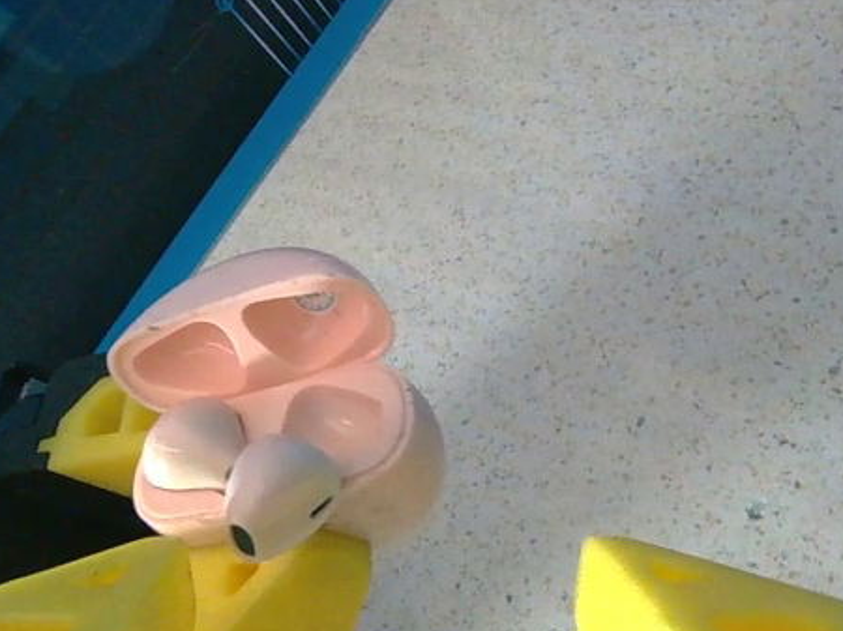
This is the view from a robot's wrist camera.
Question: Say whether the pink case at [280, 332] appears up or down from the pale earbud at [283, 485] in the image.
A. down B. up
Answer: B. up

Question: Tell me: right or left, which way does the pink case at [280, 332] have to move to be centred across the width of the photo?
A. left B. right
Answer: B. right

